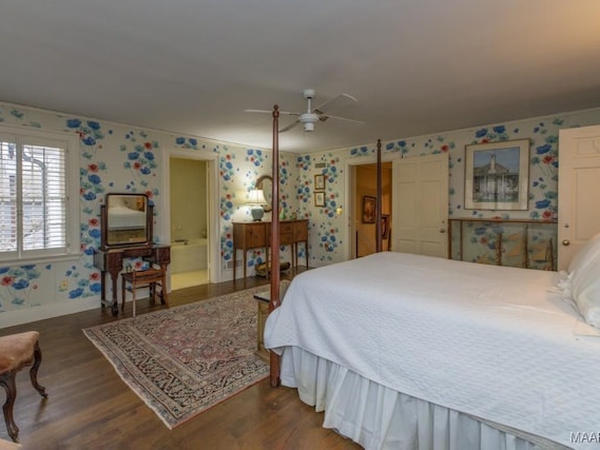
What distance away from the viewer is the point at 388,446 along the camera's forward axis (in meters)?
1.57

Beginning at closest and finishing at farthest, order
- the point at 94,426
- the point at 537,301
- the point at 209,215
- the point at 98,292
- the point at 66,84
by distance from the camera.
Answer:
the point at 537,301 < the point at 94,426 < the point at 66,84 < the point at 98,292 < the point at 209,215

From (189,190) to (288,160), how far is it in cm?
230

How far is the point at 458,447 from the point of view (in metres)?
1.40

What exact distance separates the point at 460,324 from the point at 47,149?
440 cm

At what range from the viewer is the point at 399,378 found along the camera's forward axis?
5.07 feet

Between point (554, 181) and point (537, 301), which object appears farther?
point (554, 181)

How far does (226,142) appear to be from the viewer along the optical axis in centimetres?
524

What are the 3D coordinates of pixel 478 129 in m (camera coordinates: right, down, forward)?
(2.46, -1.32, 4.33)

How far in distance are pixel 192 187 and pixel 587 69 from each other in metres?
6.41

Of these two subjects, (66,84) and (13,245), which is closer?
(66,84)

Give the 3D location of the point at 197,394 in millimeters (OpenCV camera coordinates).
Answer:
(-692, 1150, 2134)

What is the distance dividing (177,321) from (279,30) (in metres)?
2.97

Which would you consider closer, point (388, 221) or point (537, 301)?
point (537, 301)

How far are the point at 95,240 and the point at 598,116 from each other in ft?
20.1

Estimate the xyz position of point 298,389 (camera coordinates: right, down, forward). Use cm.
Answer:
(-1, 109, 210)

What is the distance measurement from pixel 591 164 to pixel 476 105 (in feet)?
4.02

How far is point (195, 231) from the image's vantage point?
7.01 metres

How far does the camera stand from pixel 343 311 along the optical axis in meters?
1.81

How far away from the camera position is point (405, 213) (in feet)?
16.0

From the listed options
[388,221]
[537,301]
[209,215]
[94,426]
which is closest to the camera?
[537,301]

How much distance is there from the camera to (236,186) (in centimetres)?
547

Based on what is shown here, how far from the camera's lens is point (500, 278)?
208 cm
